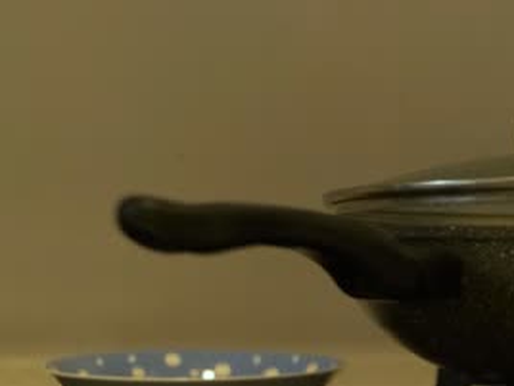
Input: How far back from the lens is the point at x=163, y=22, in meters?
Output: 1.543 m
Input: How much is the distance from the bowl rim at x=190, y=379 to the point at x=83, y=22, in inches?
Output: 14.2 in
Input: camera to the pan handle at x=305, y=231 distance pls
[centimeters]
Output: 109.5 cm
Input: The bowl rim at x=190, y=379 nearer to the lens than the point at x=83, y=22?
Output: yes
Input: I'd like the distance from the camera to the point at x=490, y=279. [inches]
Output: 44.9 in
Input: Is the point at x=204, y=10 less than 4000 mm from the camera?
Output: yes
